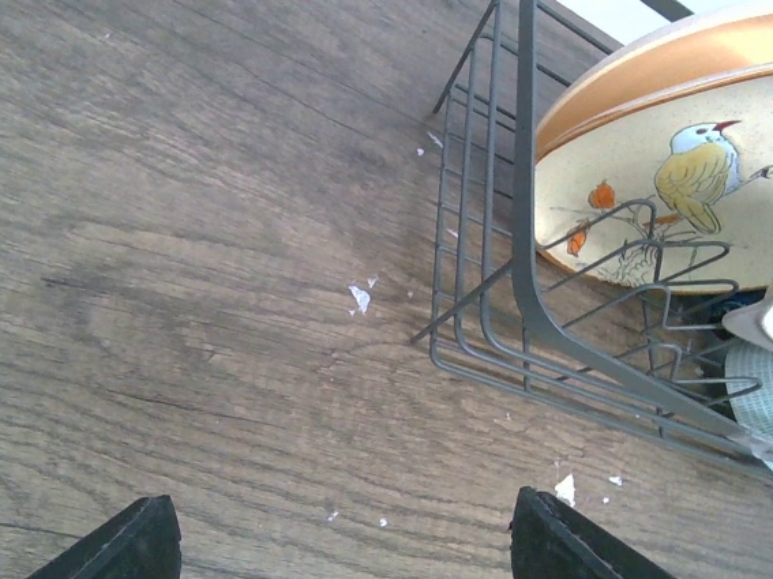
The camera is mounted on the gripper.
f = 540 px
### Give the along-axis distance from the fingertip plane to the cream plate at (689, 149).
Approx. 19.6 cm

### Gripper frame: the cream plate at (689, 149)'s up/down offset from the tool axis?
Up 4.4 cm

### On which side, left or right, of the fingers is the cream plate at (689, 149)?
Right

